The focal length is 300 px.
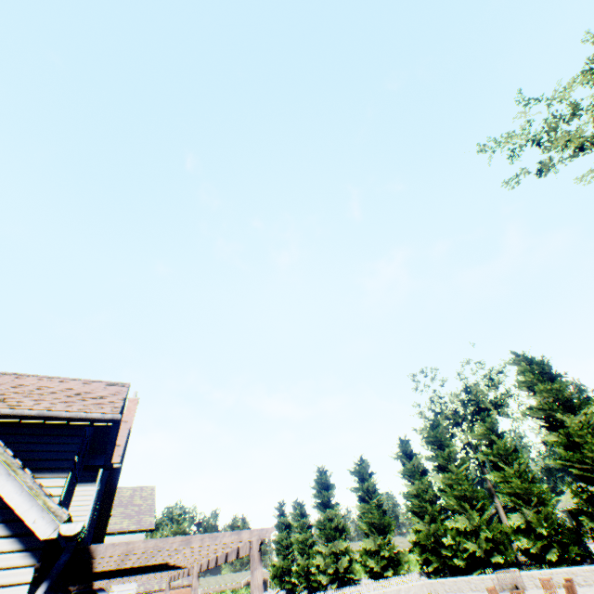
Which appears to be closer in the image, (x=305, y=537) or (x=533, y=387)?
(x=533, y=387)

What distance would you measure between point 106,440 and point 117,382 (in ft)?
5.25

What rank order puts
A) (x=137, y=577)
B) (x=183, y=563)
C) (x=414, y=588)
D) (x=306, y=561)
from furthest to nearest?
(x=306, y=561) → (x=414, y=588) → (x=137, y=577) → (x=183, y=563)

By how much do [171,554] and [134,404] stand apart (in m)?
15.5

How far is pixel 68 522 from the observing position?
13.6ft

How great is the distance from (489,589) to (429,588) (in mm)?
16582

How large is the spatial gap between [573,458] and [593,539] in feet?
14.6

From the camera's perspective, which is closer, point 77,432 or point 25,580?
point 25,580

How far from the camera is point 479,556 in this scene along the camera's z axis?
77.5 ft

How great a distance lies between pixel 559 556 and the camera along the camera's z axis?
19.2 meters

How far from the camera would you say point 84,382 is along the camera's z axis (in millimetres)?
7809

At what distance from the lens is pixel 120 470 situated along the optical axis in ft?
54.3

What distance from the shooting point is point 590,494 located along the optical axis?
18.4 metres

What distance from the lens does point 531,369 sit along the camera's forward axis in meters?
23.0

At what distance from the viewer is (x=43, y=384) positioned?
7.12m

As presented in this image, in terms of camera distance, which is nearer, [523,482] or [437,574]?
[523,482]

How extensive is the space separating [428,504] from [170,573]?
27.1 meters

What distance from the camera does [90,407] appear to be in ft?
21.0

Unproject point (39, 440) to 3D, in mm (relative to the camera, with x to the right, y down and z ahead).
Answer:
(-5200, 2895, 5996)

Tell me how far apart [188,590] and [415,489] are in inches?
1307

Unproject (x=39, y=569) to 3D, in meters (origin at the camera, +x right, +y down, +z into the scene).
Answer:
(-3.37, 3.56, 3.89)

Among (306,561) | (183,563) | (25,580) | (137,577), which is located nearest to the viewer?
(25,580)

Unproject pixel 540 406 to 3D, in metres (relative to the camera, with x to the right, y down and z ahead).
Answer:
(17.91, 8.02, 21.83)
